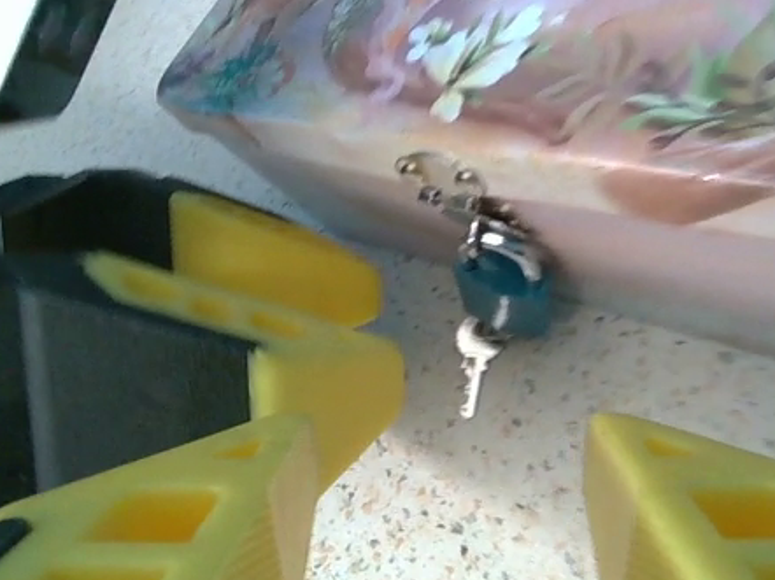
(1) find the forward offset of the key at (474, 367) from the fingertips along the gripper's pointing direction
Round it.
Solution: Approximately 9 centimetres.
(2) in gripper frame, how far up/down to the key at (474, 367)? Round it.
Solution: Move 7 centimetres down.
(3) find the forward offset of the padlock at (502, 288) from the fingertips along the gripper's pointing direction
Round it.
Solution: Approximately 7 centimetres.
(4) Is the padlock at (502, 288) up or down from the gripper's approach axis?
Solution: The gripper should go down.
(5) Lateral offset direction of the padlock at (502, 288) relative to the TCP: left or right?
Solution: For the padlock at (502, 288), it's right.
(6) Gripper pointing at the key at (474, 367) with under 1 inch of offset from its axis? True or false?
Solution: false
